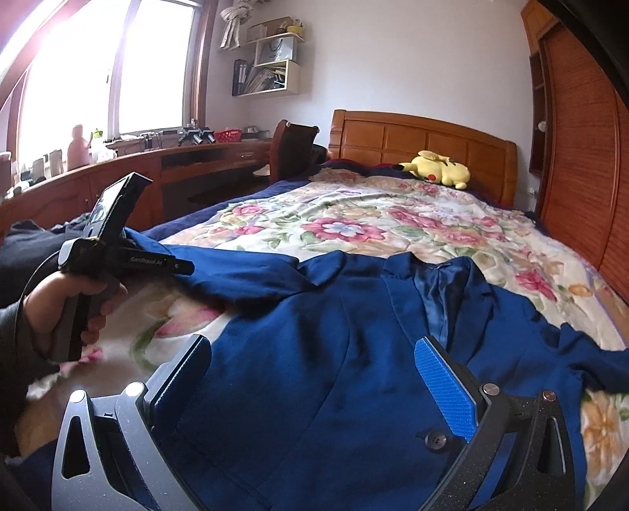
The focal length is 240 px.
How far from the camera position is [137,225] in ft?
3.04

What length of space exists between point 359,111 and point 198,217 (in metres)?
1.50

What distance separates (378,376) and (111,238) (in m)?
0.30

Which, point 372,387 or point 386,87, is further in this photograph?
point 386,87

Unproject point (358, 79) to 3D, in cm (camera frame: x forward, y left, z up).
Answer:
(144.5, -36.7, 146.1)

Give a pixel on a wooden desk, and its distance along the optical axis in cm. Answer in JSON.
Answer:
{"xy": [149, 202], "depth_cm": 95.3}

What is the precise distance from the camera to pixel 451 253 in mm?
509

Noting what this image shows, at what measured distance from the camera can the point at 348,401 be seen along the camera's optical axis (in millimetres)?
188

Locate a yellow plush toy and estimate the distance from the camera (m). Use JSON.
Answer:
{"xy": [436, 170], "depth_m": 1.258}

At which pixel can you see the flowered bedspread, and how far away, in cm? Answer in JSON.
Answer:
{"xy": [353, 219], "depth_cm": 69.3}

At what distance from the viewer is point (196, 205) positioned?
1.21 meters

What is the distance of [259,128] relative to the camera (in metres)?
1.93

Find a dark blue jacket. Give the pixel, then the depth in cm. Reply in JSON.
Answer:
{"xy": [335, 353], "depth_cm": 23.9}

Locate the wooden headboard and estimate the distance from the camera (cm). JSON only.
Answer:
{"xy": [423, 136], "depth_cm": 139.2}

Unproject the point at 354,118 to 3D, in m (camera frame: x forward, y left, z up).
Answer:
(1.553, -0.324, 1.111)

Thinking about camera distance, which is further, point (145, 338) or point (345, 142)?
point (345, 142)

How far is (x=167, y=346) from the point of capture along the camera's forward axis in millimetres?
243

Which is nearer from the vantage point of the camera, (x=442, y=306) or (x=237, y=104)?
(x=442, y=306)

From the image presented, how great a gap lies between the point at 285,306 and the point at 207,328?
0.339 feet

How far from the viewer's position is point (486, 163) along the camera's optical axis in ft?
4.11

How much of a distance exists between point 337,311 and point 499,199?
1706 mm

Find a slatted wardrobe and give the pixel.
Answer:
[582,157]

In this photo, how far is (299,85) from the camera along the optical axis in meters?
1.63
